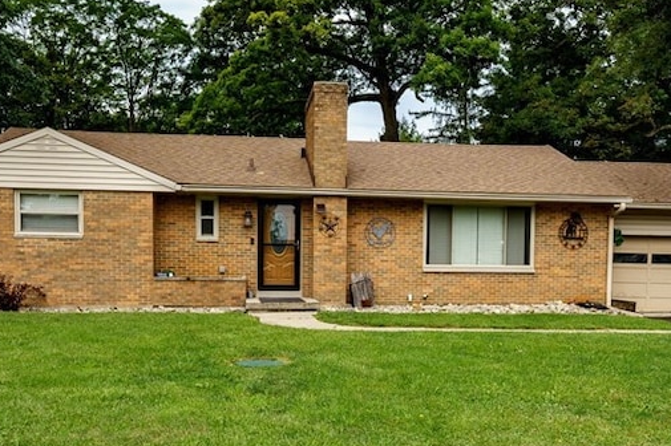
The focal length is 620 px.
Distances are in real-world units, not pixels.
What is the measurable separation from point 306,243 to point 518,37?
626 inches

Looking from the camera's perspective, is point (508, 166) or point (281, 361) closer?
point (281, 361)

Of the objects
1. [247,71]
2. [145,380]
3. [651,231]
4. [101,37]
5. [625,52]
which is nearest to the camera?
[145,380]

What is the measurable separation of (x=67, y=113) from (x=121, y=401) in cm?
2579

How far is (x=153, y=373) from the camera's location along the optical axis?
6.37 metres

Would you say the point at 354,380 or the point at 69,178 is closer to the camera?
the point at 354,380

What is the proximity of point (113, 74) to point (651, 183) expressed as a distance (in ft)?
76.4

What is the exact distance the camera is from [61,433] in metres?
4.45

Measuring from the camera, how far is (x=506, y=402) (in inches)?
210

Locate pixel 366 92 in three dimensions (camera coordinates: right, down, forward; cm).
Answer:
(137, -560, 2707)

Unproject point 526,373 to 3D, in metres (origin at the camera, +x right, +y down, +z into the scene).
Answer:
(2.05, 1.61, 6.51)

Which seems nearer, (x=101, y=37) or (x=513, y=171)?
(x=513, y=171)

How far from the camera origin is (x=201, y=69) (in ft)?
93.3

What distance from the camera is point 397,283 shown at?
44.6 feet

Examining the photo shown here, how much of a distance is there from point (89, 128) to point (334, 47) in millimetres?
11835

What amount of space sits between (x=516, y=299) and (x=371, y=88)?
15.6 metres

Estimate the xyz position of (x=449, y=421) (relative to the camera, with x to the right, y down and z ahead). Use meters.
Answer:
(0.90, 1.56, 4.80)

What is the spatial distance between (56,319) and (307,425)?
7097mm

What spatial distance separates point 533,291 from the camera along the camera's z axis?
541 inches

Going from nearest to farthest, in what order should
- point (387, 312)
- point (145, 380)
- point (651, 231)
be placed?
point (145, 380)
point (387, 312)
point (651, 231)

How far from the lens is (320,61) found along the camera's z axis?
2540 cm

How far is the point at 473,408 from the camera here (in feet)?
17.0

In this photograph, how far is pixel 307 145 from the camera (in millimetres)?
14651
